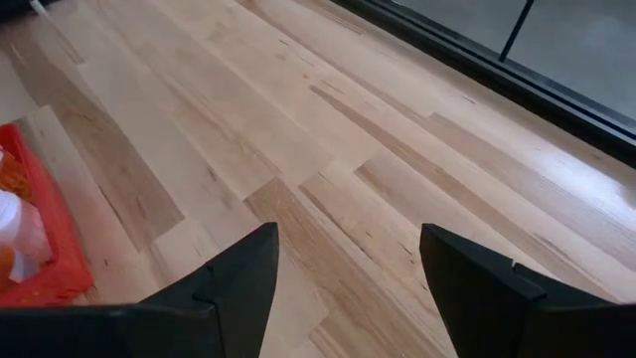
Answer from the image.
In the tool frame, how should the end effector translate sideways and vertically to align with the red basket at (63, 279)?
The gripper should go 178 mm left and 76 mm down.

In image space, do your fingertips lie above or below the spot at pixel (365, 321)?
In the 2D image, the fingertips are above the spot at pixel (365, 321).

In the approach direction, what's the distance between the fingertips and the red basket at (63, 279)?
Something like 72 mm.

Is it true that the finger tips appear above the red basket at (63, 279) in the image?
Yes.

